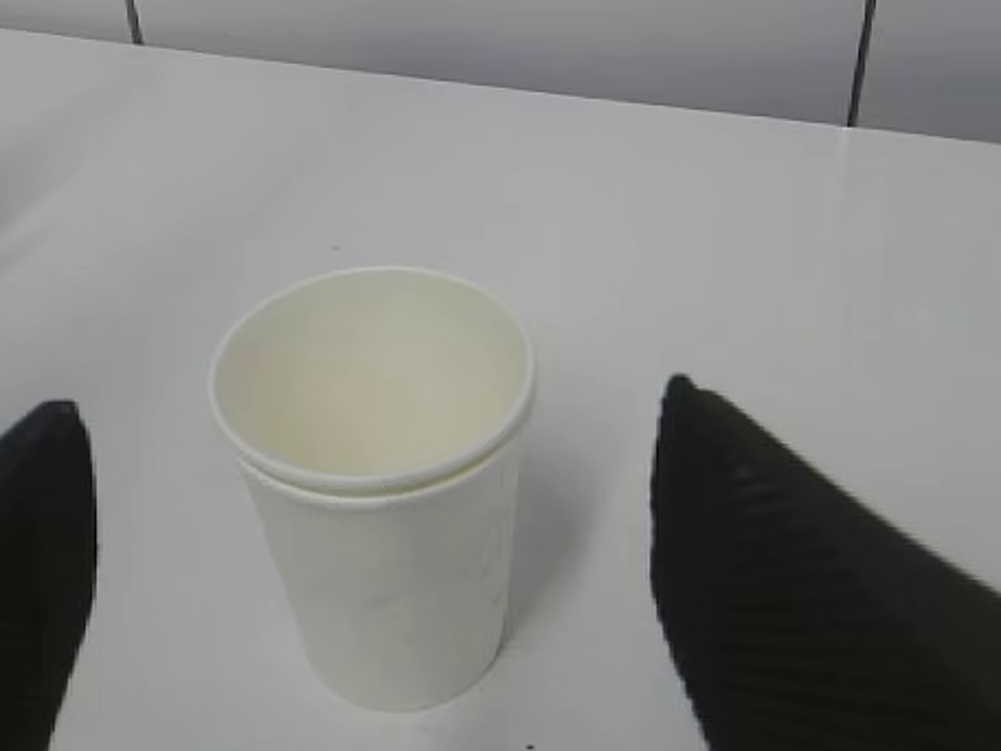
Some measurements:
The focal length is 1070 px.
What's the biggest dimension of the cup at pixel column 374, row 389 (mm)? 105 millimeters
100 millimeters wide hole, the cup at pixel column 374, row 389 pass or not yes
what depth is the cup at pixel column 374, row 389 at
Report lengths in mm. 278 millimeters
